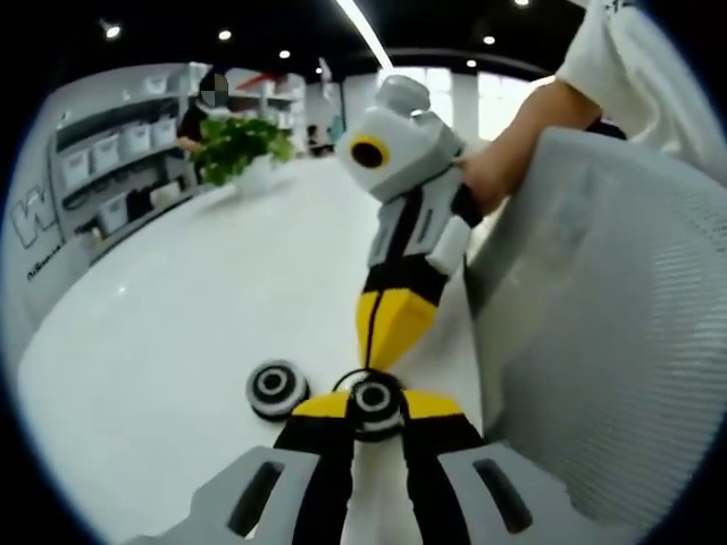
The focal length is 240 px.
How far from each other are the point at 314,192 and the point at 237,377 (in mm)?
566

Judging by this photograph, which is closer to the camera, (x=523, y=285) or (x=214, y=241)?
(x=523, y=285)

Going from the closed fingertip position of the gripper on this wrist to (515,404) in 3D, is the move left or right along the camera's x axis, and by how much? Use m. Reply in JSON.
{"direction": "right", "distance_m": 0.098}

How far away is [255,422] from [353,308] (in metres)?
0.134

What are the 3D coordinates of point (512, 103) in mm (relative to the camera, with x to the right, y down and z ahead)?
(2844, -3526, 3260)

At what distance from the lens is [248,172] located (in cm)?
64.1

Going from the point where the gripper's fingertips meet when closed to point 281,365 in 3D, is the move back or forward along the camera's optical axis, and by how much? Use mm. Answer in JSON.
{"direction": "forward", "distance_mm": 33}

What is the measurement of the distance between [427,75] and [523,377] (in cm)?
526.4

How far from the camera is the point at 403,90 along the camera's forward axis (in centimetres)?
11.9

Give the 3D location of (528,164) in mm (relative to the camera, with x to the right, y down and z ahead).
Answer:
(156, -114, 182)

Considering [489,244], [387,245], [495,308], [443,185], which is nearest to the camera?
[443,185]

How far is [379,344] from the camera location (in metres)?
0.125

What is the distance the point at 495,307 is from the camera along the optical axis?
203 millimetres

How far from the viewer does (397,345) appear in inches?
4.98

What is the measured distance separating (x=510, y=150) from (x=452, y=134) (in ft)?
0.283

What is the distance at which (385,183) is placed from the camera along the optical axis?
16.5cm

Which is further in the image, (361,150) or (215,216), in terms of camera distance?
(215,216)

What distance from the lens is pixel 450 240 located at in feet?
0.405

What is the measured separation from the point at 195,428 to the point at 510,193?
34.3 centimetres

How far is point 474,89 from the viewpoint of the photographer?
130.80 inches

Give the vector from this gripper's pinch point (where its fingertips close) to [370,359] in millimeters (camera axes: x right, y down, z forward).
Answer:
(-4, -14, 13)

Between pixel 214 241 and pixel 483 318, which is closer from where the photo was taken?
pixel 483 318

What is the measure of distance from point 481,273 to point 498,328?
0.245 feet

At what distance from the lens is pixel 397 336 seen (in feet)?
0.411

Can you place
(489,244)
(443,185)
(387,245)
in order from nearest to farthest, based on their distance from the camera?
(443,185) → (387,245) → (489,244)

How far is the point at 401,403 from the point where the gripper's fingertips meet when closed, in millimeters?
17

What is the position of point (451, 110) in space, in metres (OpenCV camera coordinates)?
(1.564, -3.289, 3.686)
